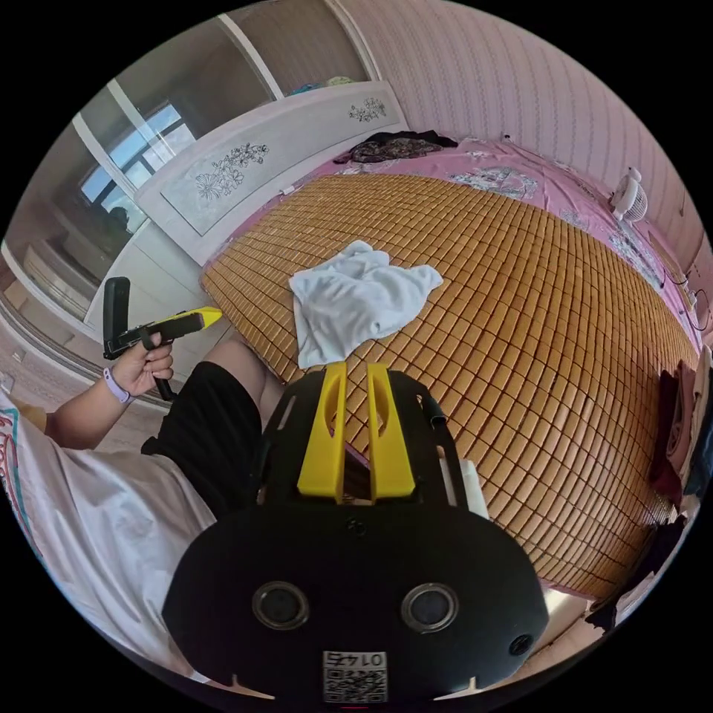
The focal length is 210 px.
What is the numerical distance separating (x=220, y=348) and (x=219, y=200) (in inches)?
31.31

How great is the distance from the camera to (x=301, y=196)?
708 mm

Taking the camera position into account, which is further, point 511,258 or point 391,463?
point 511,258

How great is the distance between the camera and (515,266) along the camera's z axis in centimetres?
31.5

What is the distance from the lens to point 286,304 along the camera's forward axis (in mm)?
429

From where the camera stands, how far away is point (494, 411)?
0.799ft

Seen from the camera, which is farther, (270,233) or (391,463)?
(270,233)

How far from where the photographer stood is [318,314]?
364mm

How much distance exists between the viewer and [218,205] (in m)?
0.653

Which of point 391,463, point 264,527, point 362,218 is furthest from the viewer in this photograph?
point 362,218

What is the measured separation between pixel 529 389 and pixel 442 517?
29.3 cm

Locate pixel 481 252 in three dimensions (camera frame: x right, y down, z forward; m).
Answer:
(0.254, -0.230, 0.349)

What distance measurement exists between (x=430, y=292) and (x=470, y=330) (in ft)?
0.325

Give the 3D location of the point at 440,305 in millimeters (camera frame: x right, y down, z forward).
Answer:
(137, -99, 327)

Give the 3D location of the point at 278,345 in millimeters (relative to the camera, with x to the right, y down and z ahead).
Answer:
(-154, -36, 387)

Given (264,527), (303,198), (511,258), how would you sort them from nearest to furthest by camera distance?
(264,527) < (511,258) < (303,198)

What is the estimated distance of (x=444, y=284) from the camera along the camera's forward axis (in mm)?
342

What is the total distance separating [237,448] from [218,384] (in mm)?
130

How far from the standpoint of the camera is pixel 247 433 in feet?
1.116

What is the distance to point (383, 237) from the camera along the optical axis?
1.425ft

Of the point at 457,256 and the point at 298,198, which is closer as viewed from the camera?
the point at 457,256

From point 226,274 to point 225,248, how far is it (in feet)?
0.841

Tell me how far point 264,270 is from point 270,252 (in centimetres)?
8.6
